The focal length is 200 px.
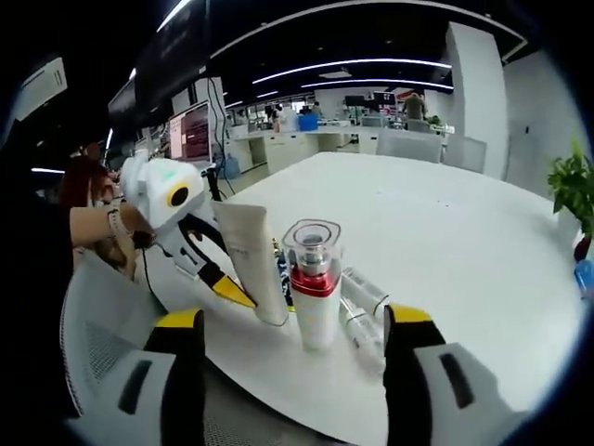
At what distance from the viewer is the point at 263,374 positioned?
180 mm

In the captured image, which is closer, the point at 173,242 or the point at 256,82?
the point at 173,242

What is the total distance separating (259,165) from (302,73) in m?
3.117

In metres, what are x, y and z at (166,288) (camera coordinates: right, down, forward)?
(-0.260, 0.133, 0.318)

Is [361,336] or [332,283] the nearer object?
[332,283]

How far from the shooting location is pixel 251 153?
3.652 metres

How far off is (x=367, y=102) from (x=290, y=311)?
5193mm

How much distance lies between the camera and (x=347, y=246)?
373mm

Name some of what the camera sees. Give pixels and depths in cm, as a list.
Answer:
- white bottle [311, 283]: 14.4 cm
- white table [445, 232]: 35.3 cm
- tube [249, 260]: 16.6 cm

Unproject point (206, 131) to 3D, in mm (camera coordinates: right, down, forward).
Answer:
(-295, -304, 553)

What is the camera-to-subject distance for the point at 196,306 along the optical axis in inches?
11.06

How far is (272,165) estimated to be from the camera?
10.046ft

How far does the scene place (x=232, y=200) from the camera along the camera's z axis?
664 mm

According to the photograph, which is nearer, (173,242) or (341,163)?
(173,242)

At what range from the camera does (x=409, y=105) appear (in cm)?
273.7

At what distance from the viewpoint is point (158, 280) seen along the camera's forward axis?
1.112 ft

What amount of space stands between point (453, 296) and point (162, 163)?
1.396 feet

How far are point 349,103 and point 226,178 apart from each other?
3.698m
